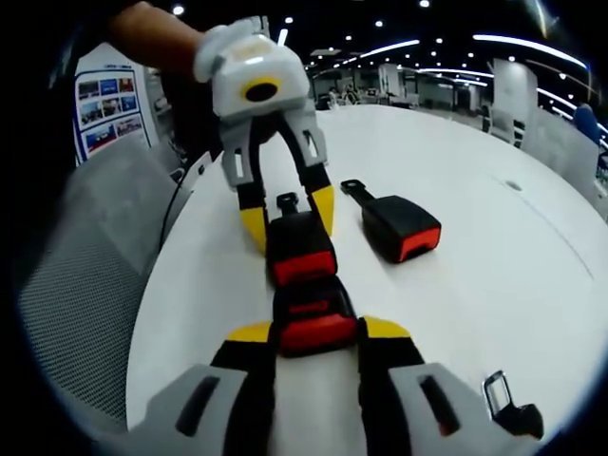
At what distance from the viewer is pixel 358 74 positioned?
446.9 cm

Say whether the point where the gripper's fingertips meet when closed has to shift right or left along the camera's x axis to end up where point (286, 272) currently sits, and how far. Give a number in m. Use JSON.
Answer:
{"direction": "left", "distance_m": 0.020}

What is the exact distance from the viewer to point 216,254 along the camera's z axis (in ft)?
0.649

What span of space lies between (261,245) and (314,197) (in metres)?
0.065

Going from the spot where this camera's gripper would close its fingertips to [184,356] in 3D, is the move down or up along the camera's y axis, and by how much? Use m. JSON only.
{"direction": "down", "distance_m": 0.035}

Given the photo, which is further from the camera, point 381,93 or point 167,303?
point 381,93

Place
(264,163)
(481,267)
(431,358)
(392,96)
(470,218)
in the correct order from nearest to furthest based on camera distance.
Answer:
(431,358)
(481,267)
(470,218)
(264,163)
(392,96)

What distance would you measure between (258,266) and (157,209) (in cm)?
23.4

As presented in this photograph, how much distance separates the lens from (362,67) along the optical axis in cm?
431.2

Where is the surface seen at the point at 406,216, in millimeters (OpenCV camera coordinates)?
(80, -13, 154)

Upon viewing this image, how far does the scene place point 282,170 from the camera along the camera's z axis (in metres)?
0.354

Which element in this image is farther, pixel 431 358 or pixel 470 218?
pixel 470 218

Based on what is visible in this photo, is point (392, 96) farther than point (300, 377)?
Yes

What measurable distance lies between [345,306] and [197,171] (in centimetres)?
81.8

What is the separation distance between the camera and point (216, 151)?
3.132 ft

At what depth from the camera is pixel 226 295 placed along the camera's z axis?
154mm

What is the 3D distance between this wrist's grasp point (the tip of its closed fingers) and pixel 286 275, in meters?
0.039

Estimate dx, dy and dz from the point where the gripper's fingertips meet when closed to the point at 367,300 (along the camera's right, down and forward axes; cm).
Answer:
(3.7, -1.2, 1.0)

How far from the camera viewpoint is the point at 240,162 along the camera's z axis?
17.0 cm

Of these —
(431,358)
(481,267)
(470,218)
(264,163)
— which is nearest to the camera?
(431,358)

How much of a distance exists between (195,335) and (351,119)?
2.982 ft

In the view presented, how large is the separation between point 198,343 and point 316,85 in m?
6.761

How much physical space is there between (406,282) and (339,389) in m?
0.093

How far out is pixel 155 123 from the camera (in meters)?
1.476

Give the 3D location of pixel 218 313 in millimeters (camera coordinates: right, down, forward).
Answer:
(-75, 67, 140)

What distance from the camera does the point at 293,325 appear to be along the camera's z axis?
0.102 m

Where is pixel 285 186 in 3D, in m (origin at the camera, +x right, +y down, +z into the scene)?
(-0.038, -0.069, 0.298)
